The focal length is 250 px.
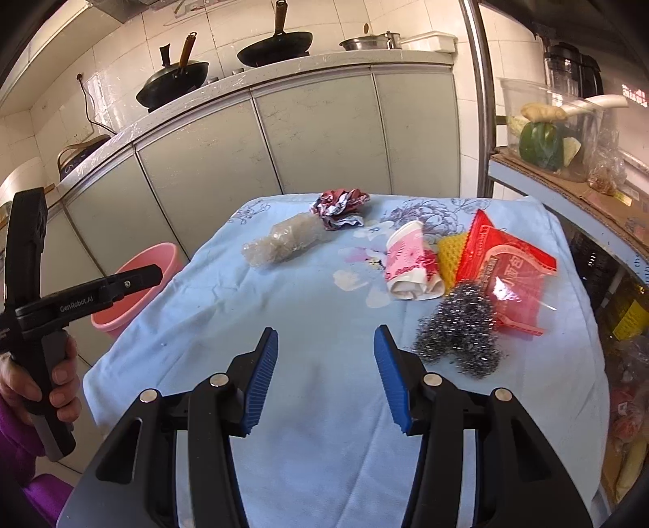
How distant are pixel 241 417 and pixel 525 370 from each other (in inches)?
7.60

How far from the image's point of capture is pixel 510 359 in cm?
14.5

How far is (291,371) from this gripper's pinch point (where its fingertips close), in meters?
0.081

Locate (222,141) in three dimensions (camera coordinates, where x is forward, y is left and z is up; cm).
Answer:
(63.2, 30.9, 37.7)

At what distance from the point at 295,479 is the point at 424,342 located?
0.129m

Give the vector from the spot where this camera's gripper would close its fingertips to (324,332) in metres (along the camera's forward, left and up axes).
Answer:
(0.084, 0.002, -0.020)

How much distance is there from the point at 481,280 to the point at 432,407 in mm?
134

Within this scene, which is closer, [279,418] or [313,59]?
[279,418]

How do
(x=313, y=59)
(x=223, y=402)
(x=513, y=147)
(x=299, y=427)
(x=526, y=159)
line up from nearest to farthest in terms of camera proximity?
(x=223, y=402) < (x=299, y=427) < (x=526, y=159) < (x=513, y=147) < (x=313, y=59)

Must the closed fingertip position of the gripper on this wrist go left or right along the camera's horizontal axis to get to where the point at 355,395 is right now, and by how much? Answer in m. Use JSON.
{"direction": "right", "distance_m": 0.020}

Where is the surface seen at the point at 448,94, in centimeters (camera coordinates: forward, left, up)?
(72.7, -48.9, 68.8)

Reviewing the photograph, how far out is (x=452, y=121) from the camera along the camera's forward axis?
2.625ft

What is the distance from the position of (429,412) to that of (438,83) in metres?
1.061

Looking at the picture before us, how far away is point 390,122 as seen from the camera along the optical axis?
750 mm

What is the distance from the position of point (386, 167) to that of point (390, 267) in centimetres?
74.0

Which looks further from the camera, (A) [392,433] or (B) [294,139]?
(B) [294,139]

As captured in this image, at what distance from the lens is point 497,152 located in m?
0.364

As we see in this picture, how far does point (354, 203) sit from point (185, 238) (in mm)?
688

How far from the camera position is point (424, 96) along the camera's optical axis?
28.10 inches

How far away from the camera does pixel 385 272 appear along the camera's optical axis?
0.231 metres

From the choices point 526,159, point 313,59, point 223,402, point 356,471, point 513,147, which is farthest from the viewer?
point 313,59

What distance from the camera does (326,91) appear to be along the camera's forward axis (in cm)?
63.4

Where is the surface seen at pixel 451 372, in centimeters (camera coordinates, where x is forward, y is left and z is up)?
(15.6, -9.3, -7.7)

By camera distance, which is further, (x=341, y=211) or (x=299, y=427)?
(x=341, y=211)

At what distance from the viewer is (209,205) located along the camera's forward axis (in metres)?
0.731

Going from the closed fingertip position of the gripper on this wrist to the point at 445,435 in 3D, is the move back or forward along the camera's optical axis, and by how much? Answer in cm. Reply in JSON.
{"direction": "back", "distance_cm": 7.9}

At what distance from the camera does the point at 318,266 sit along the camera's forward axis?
11.16 inches
